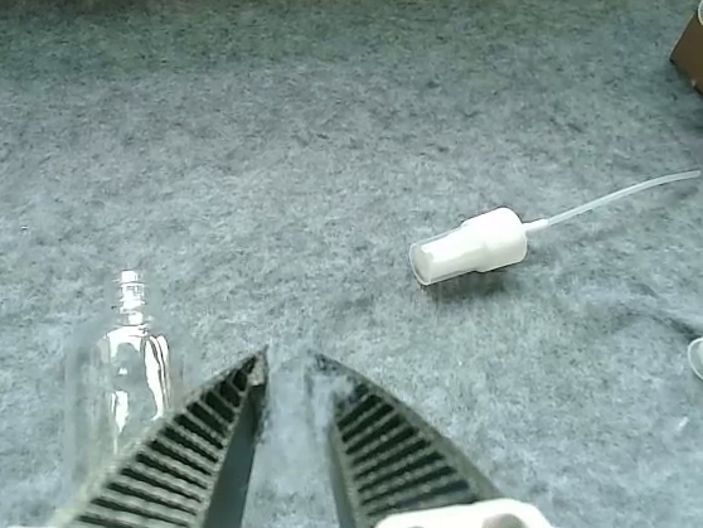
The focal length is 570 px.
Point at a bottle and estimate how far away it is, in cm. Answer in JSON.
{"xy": [125, 372], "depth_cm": 20.5}
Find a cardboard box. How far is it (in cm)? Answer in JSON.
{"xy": [687, 54], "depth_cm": 30.7}
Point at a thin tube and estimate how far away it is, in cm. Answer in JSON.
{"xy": [654, 183], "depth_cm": 25.0}
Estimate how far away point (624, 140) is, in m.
0.28
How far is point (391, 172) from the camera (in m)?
0.26
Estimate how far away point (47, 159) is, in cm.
26.1
